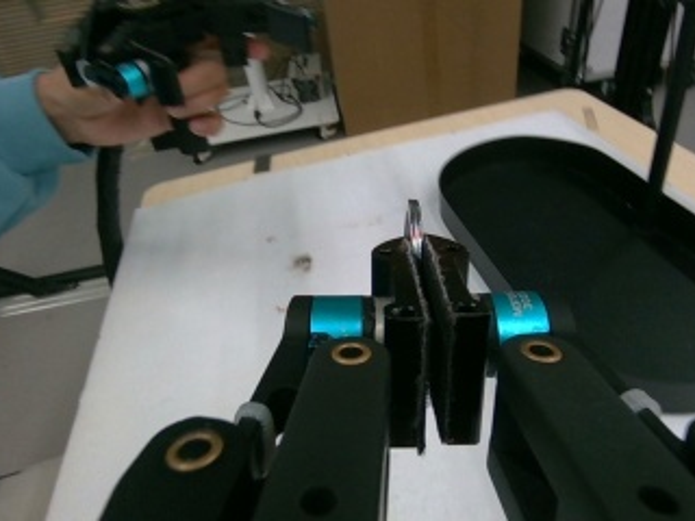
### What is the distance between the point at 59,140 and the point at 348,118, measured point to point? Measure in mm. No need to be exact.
It comes to 1704 millimeters.

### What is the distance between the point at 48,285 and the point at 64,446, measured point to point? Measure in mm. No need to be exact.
It comes to 634 millimeters.

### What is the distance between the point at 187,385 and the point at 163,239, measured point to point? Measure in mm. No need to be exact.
It comes to 200 millimeters.

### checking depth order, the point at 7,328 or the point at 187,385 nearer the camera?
The point at 187,385 is closest.

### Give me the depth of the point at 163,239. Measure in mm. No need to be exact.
It's roughly 480 millimeters from the lens.

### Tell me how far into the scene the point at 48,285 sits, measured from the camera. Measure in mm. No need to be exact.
It's 1515 millimeters away.

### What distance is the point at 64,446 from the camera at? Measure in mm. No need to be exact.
The camera is 1074 millimeters from the point at 64,446.

